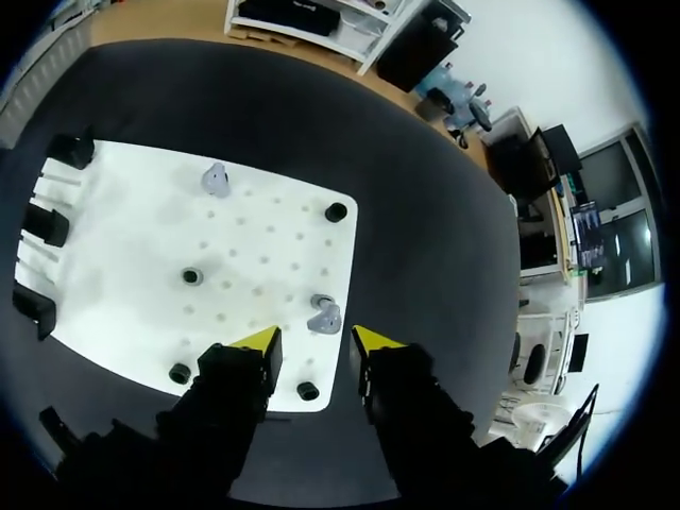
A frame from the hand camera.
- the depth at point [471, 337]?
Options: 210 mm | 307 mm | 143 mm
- 210 mm
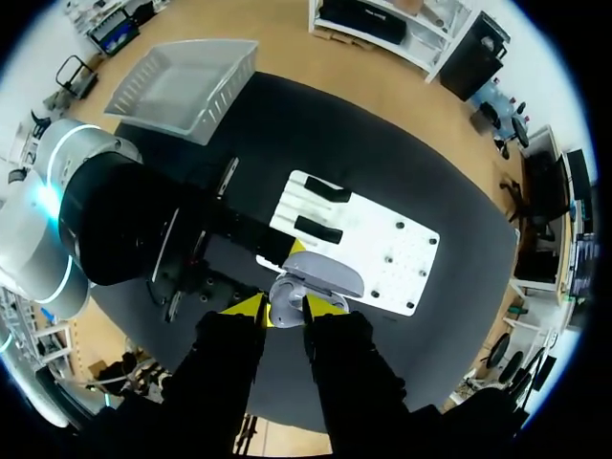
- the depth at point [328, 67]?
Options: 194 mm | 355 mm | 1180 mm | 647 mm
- 1180 mm
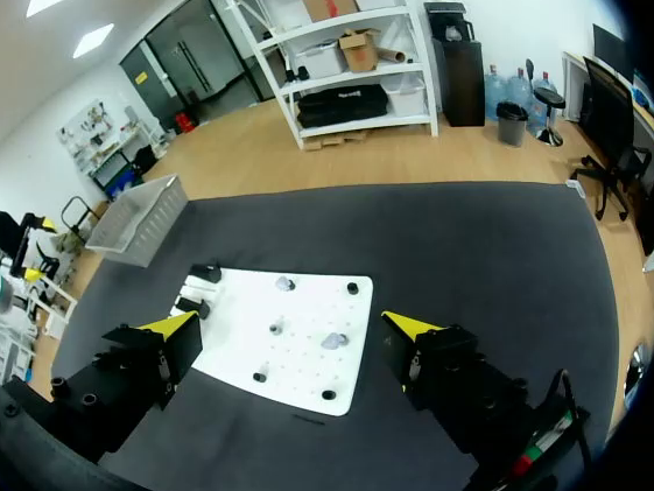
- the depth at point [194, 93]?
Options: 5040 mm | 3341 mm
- 3341 mm
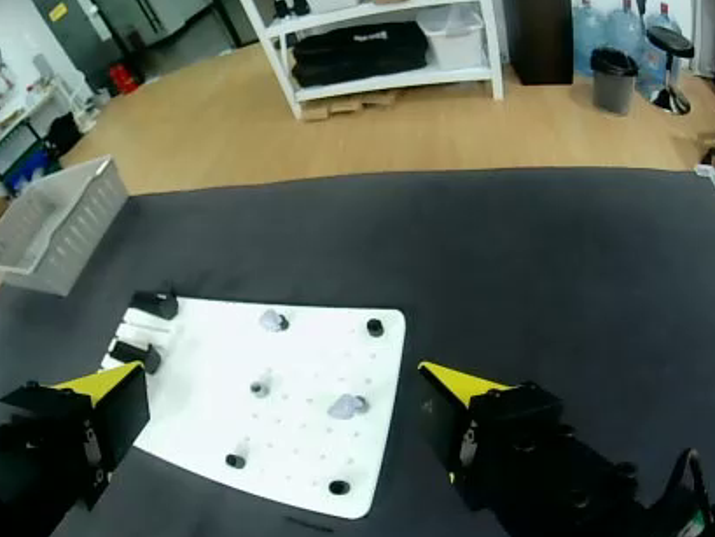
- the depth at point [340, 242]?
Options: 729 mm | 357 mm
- 357 mm
